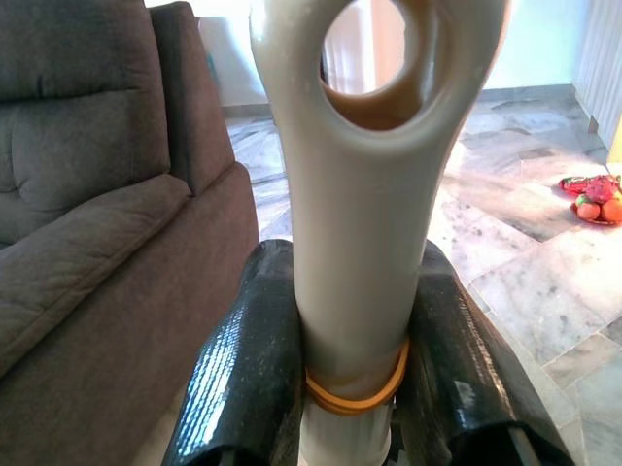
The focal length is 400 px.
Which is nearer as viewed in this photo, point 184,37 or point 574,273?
point 184,37

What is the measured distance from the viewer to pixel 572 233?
4.353 feet

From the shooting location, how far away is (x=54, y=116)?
0.816 m

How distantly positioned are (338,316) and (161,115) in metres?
0.882

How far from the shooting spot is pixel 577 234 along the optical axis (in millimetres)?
1318

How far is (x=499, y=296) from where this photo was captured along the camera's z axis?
115.1 cm

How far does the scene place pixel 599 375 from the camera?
89.8cm

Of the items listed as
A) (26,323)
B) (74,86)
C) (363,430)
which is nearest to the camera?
(363,430)

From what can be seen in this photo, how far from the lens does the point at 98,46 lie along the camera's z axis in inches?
30.06

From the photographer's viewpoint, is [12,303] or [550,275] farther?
[550,275]

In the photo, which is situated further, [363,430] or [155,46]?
[155,46]

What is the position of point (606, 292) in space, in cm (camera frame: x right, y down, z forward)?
(81.4, 17.0, 109.6)

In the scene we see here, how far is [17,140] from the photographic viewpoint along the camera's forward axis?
0.856 meters

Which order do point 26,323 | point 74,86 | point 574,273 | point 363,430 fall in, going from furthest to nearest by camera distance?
point 574,273 > point 74,86 > point 26,323 > point 363,430

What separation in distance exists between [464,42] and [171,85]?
89.6cm

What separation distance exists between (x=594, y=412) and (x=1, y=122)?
1.429 m

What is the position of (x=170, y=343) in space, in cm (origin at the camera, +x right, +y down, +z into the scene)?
(-30.5, 23.6, 83.4)

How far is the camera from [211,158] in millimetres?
947

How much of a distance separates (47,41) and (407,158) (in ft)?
3.072

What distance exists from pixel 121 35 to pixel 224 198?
1.308ft

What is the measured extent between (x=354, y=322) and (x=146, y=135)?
86.4 cm

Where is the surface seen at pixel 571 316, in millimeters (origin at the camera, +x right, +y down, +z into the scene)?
(687, 225, 1050)

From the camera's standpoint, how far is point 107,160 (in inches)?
31.82
